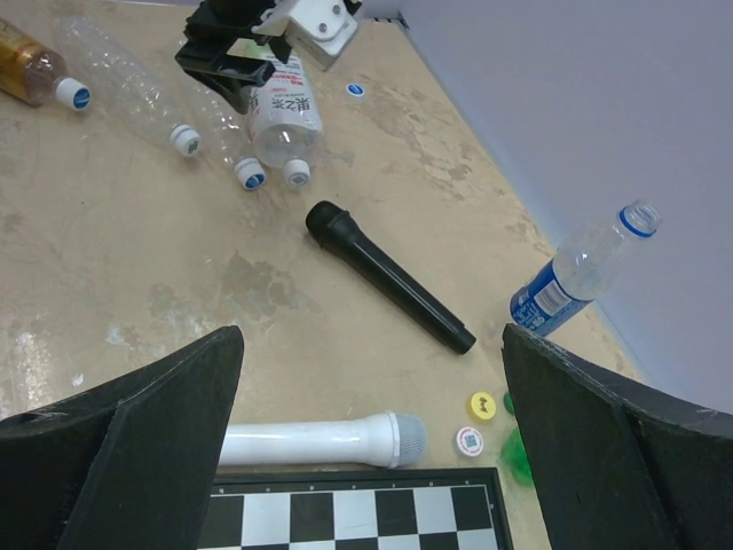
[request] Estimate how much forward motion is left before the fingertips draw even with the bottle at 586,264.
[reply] 7.0 in
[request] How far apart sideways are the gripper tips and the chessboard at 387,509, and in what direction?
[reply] 0.5 in to the right
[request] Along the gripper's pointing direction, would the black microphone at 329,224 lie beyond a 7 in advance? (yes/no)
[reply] yes
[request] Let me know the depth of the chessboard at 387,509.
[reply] 14.8 in
